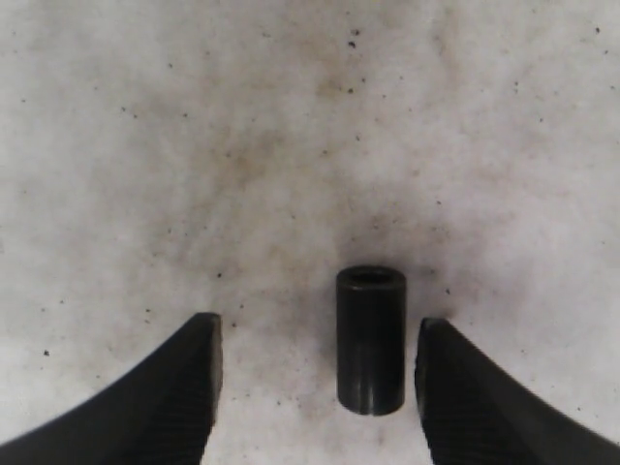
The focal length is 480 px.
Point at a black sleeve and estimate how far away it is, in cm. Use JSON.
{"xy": [370, 339], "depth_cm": 11.9}
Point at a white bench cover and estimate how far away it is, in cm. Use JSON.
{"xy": [146, 144], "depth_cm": 12.3}
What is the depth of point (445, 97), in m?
0.121
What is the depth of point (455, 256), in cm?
12.9
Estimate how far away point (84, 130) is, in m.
0.122
